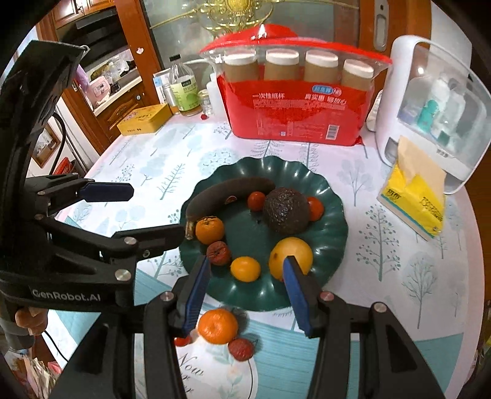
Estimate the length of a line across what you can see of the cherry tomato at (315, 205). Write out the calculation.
True size: about 3.2 cm
Edges: (315, 197), (317, 220)
Size in the image = sqrt((317 - 315)^2 + (220 - 197)^2) = 23 px
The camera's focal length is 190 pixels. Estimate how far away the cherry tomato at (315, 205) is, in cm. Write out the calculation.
Distance = focal length * true size / size in the image = 190 * 3.2 / 23 = 26.4 cm
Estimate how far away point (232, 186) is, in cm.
27.5
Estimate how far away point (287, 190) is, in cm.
22.6
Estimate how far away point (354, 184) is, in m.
0.29
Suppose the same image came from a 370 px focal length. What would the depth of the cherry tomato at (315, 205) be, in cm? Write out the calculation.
Distance = focal length * true size / size in the image = 370 * 3.2 / 23 = 51.5 cm
